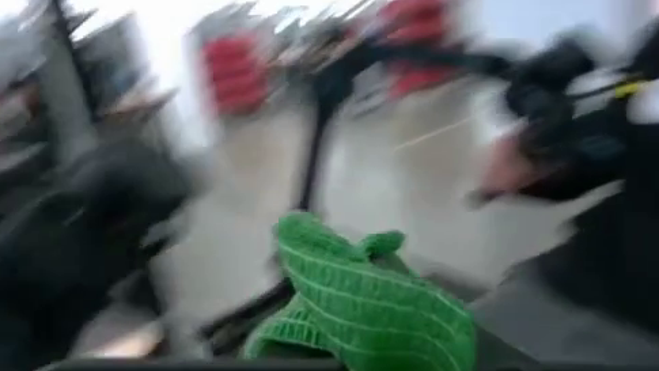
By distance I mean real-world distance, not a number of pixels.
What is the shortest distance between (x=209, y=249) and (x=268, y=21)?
7.690 ft

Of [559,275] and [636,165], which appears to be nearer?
[636,165]

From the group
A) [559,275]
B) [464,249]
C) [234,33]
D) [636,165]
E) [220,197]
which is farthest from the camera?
[234,33]

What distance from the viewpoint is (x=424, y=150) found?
427.1cm

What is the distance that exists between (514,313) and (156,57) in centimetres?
385.3

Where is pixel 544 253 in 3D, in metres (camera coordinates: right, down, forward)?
(0.376, 0.119, 0.769)

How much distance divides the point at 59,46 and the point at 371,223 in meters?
2.525

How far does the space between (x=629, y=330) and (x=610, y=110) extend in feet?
0.971

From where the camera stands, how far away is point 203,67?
13.497 ft

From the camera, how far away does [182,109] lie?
4.013 metres

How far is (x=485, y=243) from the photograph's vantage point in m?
2.451

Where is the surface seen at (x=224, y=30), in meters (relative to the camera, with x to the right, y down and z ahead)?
(-0.971, -1.434, 4.109)

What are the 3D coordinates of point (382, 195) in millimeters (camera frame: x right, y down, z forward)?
(403, 75, 3375)

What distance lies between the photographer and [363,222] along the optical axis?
9.792 feet

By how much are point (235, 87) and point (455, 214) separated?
2.492 m

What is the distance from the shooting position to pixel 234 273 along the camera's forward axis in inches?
99.50

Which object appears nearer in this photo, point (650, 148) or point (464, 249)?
point (650, 148)

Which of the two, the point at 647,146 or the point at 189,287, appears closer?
the point at 647,146

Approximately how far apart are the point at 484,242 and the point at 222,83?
2.874m

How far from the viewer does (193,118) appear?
4088 millimetres

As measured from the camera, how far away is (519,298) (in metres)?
0.724

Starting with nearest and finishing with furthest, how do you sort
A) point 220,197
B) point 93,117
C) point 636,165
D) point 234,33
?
point 93,117 < point 636,165 < point 220,197 < point 234,33

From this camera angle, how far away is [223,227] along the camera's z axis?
315.2 centimetres
